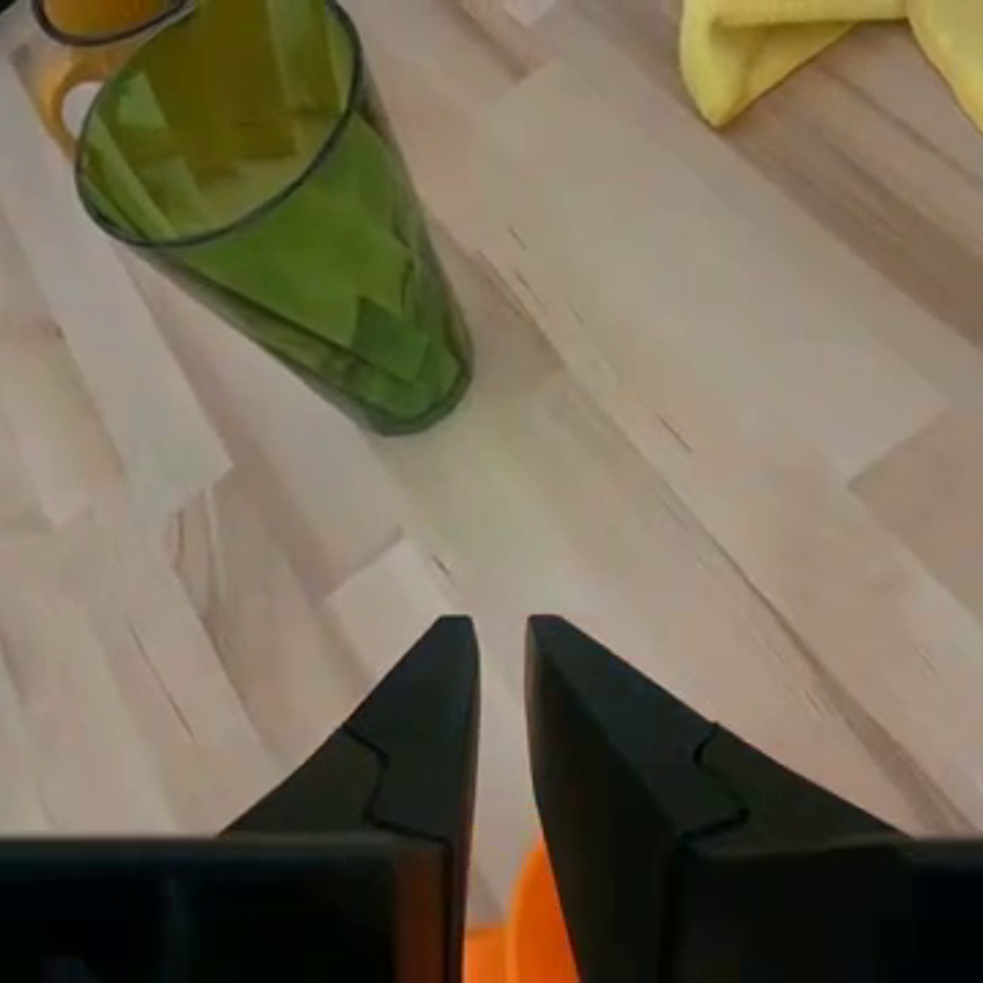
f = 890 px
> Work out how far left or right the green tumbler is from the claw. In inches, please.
left 2.9 inches
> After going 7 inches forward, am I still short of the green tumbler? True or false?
true
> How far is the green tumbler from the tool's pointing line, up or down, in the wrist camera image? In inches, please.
up 2.1 inches
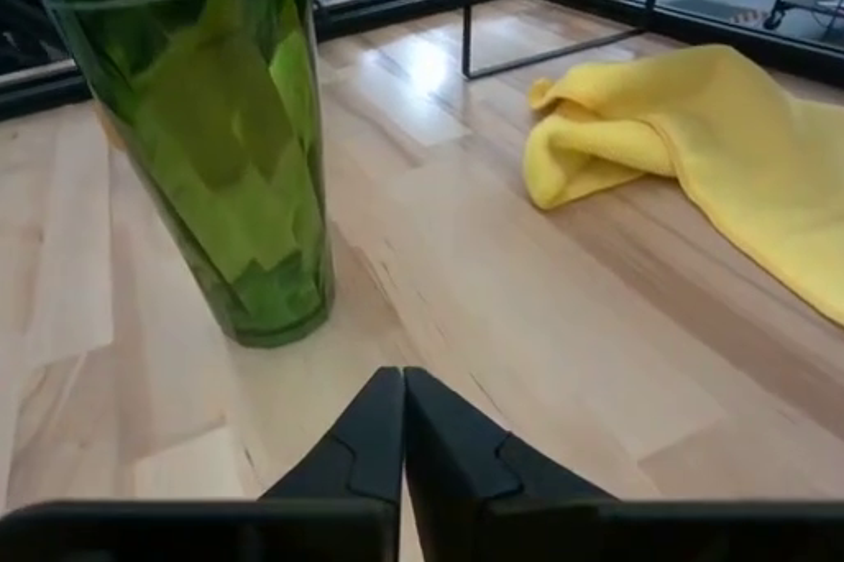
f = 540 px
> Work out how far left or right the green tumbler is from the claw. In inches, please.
left 2.4 inches
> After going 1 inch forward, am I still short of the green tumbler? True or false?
true
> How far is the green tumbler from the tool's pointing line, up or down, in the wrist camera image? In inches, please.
up 2.6 inches
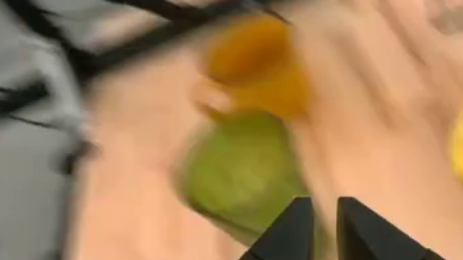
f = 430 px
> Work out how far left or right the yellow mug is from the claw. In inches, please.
left 1.8 inches
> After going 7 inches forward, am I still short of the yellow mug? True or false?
true
